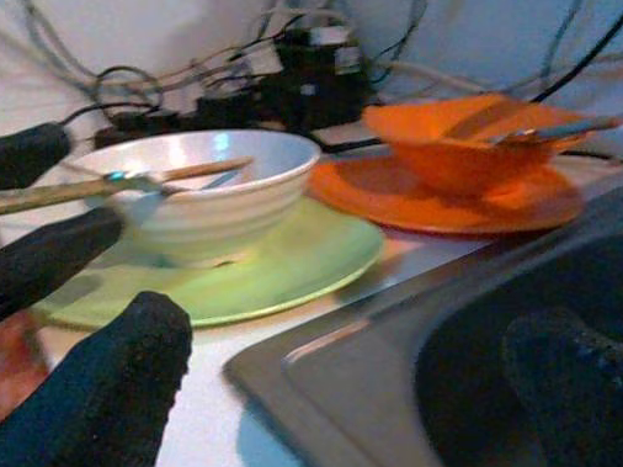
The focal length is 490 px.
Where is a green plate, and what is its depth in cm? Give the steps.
Pixel: (318, 249)
Opposite edges: (42, 314), (380, 234)
Apparent size = √((380 − 42)² + (314 − 234)²) = 347 px
True size ≈ 21.0 cm
Distance = focal length × true size ÷ apparent size = 490 × 21.0 ÷ 347 = 29.7 cm
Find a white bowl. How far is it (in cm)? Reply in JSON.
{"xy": [209, 226], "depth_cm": 28.1}
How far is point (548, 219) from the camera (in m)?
0.35
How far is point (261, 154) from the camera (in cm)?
38.2
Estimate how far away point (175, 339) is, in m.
0.09
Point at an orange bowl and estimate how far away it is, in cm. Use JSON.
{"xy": [445, 142], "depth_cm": 36.0}
